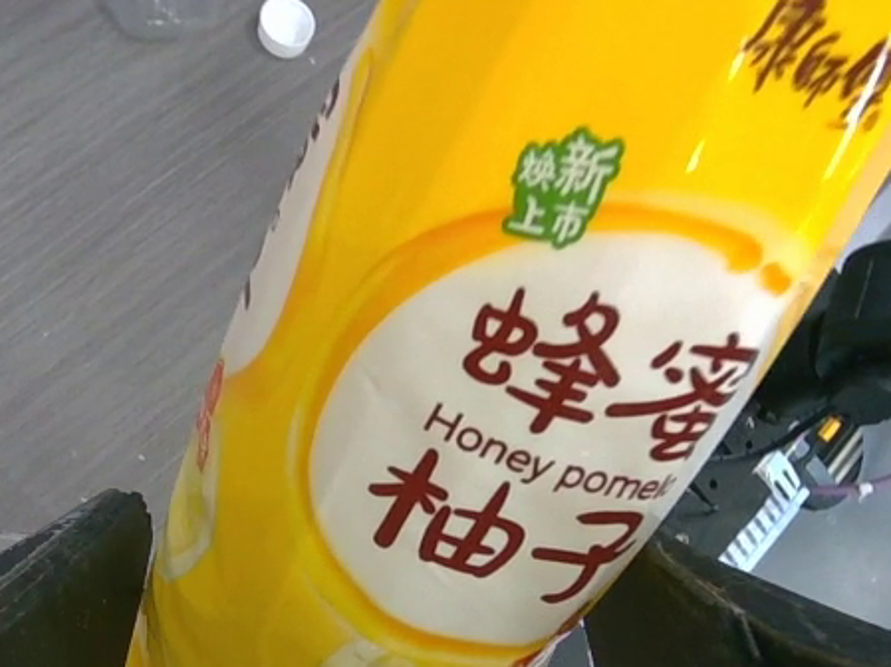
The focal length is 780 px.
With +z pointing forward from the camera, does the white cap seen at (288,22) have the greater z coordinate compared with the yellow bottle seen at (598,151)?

yes

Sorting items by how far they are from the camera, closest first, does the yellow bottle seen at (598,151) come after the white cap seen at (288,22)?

no

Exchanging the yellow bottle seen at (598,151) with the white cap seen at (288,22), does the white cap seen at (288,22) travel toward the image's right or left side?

right

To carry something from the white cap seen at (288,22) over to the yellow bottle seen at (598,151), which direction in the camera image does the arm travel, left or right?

right

